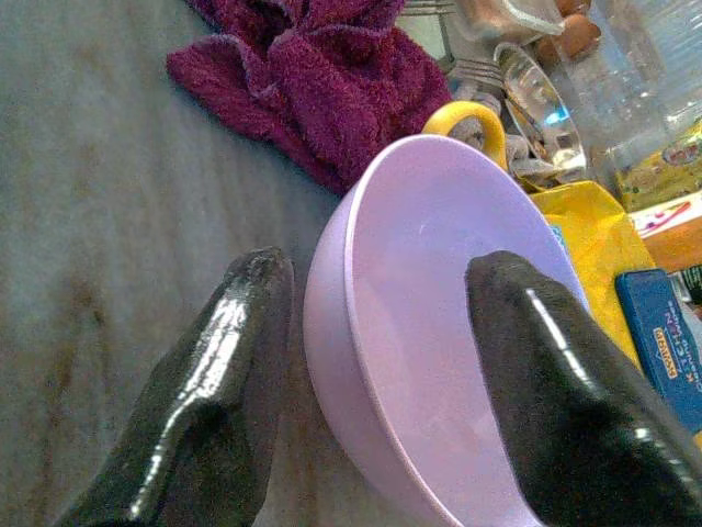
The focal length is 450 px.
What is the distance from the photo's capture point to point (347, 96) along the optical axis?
164 mm

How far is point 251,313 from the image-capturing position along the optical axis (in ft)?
0.231

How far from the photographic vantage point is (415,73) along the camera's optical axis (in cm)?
20.7

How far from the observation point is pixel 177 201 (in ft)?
0.480

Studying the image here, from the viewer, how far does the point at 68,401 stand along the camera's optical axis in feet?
0.359

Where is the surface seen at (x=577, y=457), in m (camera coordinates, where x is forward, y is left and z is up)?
(0.060, -0.031, -0.027)

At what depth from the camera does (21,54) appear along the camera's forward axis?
0.435 feet

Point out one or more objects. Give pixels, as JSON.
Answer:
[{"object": "yellow ring", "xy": [465, 112]}]

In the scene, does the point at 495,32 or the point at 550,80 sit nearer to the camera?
the point at 495,32

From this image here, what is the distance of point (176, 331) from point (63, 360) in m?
0.029

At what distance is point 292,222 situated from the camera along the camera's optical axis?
173mm

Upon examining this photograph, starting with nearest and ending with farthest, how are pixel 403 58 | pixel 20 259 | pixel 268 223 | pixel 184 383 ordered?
pixel 184 383 < pixel 20 259 < pixel 268 223 < pixel 403 58

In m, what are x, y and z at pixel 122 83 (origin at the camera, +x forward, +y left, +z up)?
(0.149, 0.077, 0.058)

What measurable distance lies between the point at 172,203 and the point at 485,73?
230mm

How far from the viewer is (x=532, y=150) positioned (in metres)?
0.305

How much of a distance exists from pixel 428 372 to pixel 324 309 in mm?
85

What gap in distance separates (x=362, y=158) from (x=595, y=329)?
11.6cm

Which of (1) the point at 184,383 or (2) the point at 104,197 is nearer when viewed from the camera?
(1) the point at 184,383
